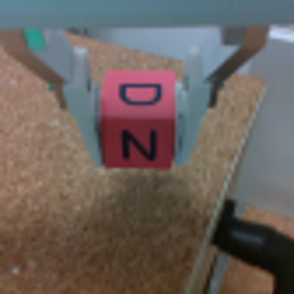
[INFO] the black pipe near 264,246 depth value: 0.266 m.
